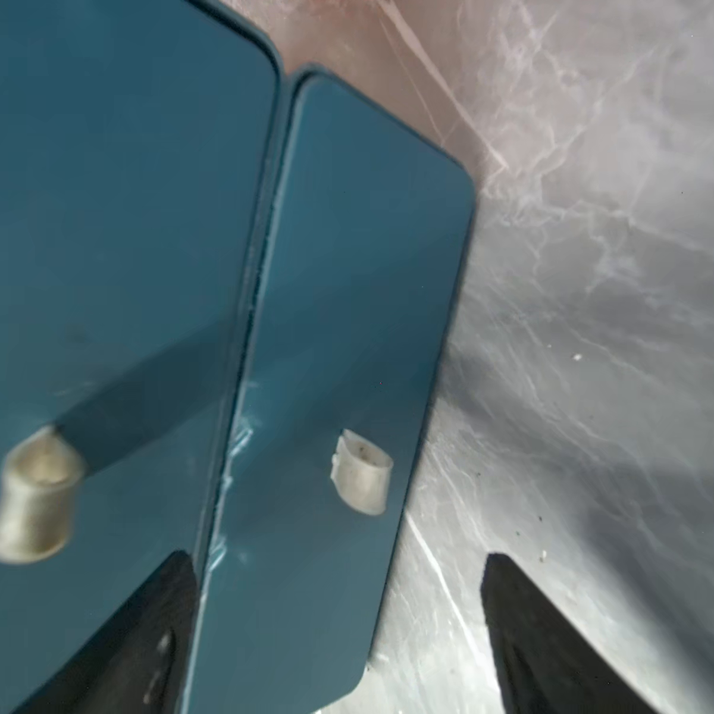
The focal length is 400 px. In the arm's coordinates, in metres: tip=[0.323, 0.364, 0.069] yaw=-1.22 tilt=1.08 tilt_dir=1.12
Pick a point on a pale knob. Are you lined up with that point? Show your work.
Pale knob: at (361, 472)
Spot straight below the gripper: (478, 545)
Gap right in the picture ~ -0.004 m
Gap up in the picture ~ 0.022 m
Picture right, in the arm's axes = (cos(yaw), sin(yaw)) = (cos(-1.22), sin(-1.22)) = (0.344, -0.939)
Picture up, in the arm's axes = (-sin(yaw), cos(yaw)) = (0.939, 0.344)
Move = gap right * picture right + gap up * picture up = -0.004 * (0.344, -0.939) + 0.022 * (0.939, 0.344) = (0.019, 0.011) m
Goal = tip + move = (0.323, 0.364) + (0.019, 0.011) = (0.342, 0.375) m
Distance to move = sqrt(0.019**2 + 0.011**2) = 0.022 m
Lined up (within 0.02 m)? 0.022 >= 0.02, so no
